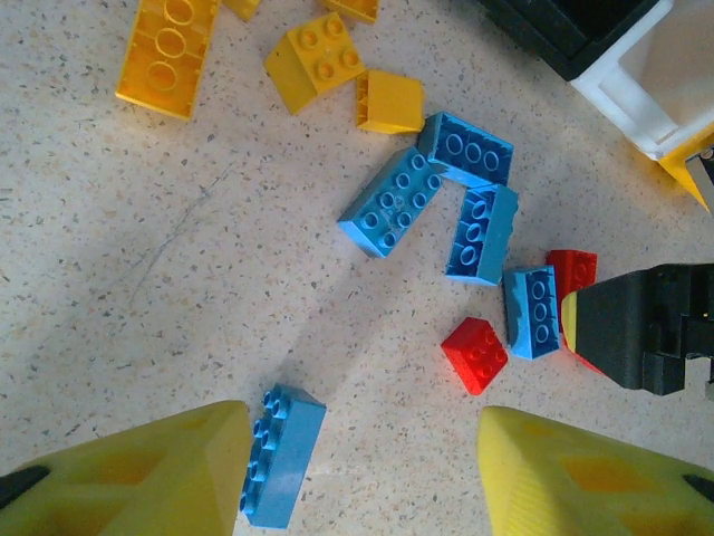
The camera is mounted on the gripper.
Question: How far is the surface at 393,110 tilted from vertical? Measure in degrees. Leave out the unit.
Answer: 89

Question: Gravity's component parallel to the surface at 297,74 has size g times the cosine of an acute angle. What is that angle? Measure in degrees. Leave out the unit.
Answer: 2

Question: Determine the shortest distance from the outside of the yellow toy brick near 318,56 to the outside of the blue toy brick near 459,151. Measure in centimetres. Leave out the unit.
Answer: 6.3

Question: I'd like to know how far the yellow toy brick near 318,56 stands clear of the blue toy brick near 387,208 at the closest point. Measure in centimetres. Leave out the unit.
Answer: 5.2

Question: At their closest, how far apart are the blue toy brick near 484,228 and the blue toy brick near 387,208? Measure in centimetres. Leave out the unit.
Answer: 3.8

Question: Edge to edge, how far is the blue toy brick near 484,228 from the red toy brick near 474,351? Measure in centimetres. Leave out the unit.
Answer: 2.7

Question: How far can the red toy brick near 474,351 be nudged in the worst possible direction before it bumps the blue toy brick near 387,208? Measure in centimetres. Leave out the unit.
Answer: 8.1

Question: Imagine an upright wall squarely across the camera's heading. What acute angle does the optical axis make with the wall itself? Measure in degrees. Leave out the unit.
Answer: 28

